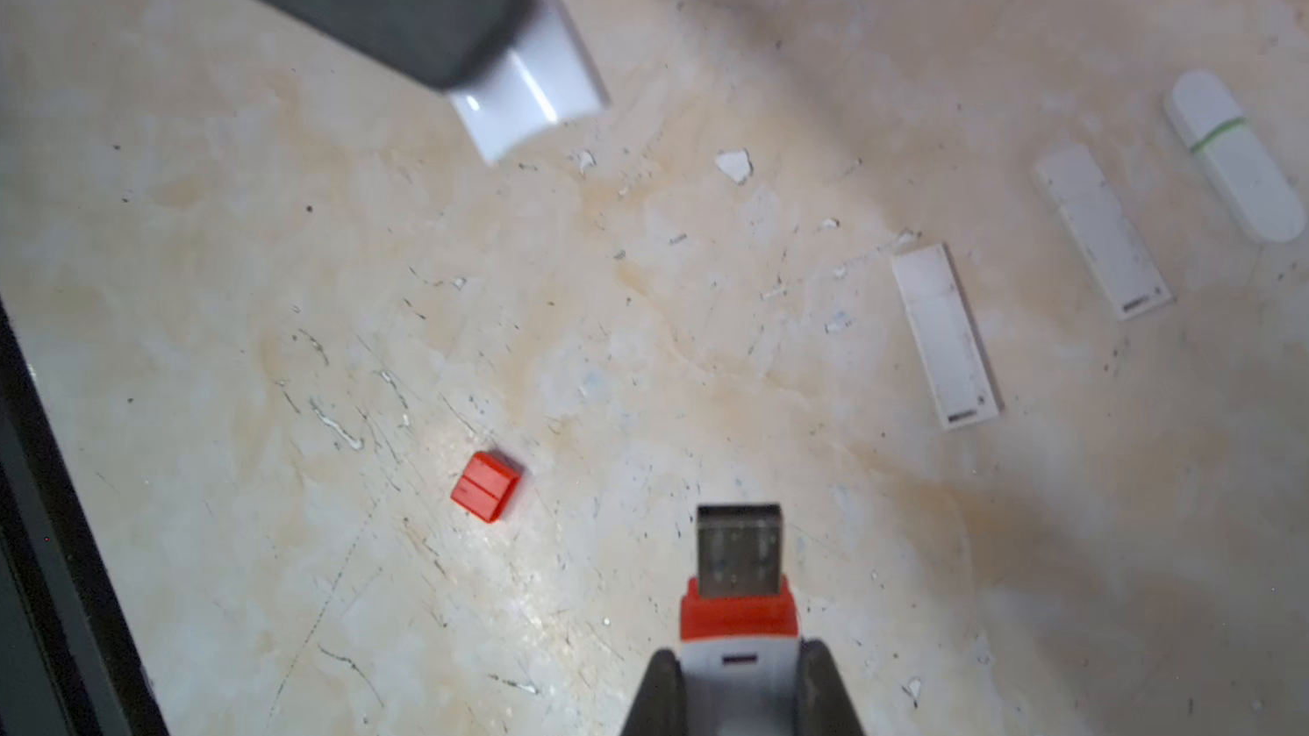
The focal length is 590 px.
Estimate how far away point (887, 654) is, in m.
0.185
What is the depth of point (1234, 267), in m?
0.195
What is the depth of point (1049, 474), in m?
0.190
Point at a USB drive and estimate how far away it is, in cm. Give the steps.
Location: (737, 606)
Endpoints: (680, 660), (797, 660)
Size in pixels = 797 - 680 = 117 px
Physical size: about 1.8 cm
Distance = focal length * physical size / size in pixels = 590 * 1.8 / 117 = 9.1 cm
